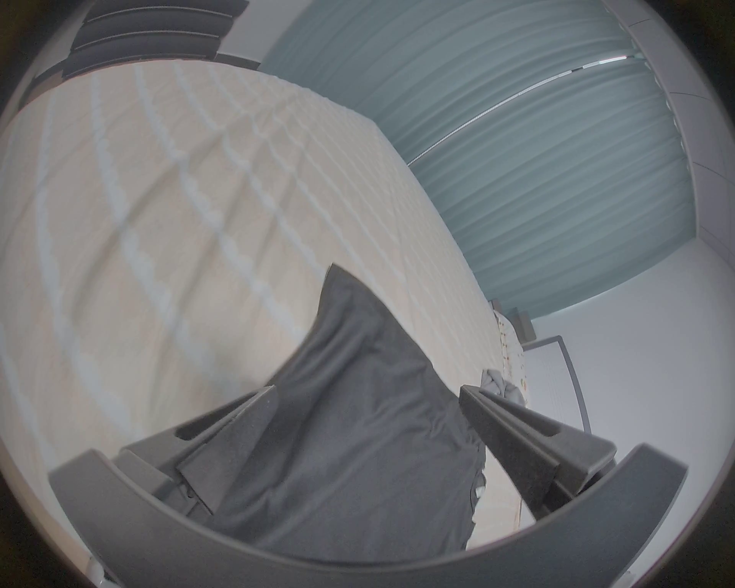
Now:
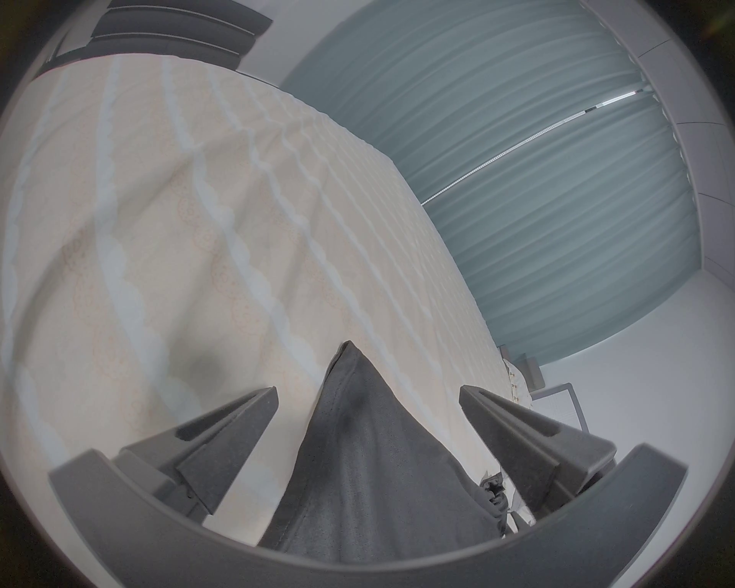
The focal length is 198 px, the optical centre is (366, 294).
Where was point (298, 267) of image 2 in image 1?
[290, 193]
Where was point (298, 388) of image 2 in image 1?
[289, 251]
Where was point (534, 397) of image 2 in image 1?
[525, 348]
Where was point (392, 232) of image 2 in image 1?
[366, 180]
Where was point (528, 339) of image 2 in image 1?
[518, 293]
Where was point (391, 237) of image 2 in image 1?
[364, 184]
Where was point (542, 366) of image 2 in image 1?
[533, 320]
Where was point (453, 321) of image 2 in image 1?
[427, 255]
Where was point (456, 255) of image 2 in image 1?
[444, 211]
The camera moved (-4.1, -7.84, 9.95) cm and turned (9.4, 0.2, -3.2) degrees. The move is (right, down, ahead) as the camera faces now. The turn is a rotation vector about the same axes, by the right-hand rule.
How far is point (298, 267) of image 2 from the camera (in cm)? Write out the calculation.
Match in image 1: (290, 193)
Lens distortion: too large to triangulate
Depth ~ 15.9 cm
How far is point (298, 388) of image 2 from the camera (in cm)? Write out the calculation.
Match in image 1: (289, 251)
Lens distortion: too large to triangulate
Depth ~ 11.6 cm
